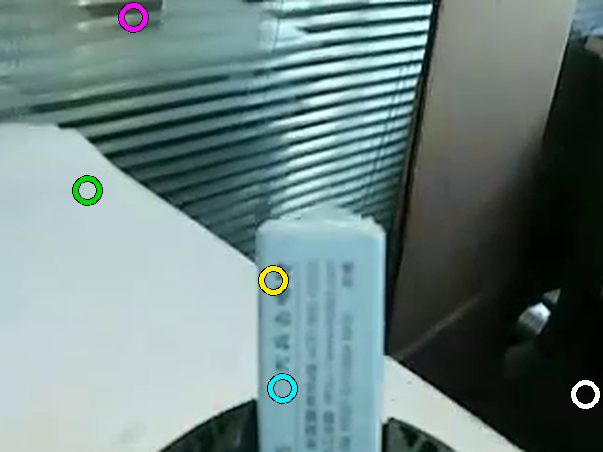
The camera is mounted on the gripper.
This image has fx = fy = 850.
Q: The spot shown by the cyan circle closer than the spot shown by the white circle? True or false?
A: True
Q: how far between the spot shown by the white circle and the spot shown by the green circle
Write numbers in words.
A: Twenty-three inches
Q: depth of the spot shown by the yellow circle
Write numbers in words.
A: Five inches
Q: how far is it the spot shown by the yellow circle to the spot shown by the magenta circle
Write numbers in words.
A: Thirty-three inches
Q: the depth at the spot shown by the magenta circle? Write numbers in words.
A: Thirty-six inches
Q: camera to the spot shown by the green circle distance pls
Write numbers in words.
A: Thirty inches
